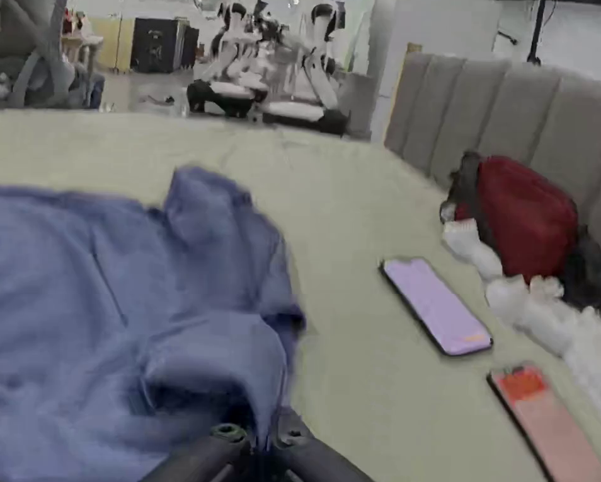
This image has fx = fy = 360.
Query: farther from camera: point (440, 378) than point (372, 292)?
[a] Yes
[b] No
Result: b
Query: Has point (503, 320) got more than 20cm of space between it and the camera?
[a] No
[b] Yes
Result: b
Query: Point (503, 320) from point (165, 212), distance?
[a] 120.7cm
[b] 85.3cm
[c] 60.3cm
[d] 42.6cm
Result: d
